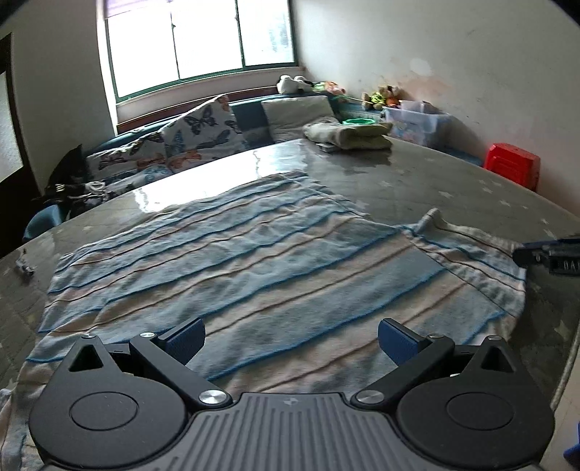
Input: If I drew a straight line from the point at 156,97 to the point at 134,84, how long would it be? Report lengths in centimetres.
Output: 34.9 centimetres or so.
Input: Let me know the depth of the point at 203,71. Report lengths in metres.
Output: 2.318 metres.
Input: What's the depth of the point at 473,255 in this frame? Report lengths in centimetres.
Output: Close to 24.7 centimetres.
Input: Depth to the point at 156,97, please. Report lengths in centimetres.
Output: The point at 156,97 sits about 212.7 centimetres away.
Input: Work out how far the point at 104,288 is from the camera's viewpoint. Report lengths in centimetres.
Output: 26.6 centimetres or so.
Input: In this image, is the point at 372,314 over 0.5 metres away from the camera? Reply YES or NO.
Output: NO
